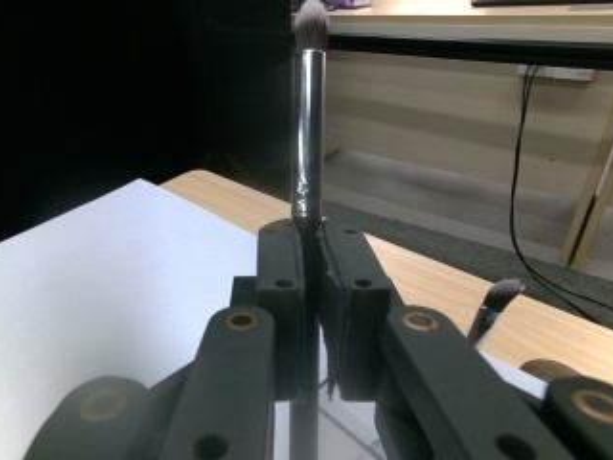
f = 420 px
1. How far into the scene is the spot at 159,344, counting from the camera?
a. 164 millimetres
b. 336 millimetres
b. 336 millimetres
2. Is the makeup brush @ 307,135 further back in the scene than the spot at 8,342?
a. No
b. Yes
a. No
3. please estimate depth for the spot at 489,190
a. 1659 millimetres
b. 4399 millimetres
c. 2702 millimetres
a. 1659 millimetres
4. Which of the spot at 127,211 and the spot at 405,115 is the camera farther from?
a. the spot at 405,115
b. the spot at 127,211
a. the spot at 405,115
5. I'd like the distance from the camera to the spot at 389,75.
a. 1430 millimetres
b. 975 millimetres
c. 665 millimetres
a. 1430 millimetres
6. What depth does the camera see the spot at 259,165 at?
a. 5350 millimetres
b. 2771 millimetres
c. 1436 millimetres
c. 1436 millimetres
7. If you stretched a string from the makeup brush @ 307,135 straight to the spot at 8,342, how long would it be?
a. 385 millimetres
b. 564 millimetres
a. 385 millimetres
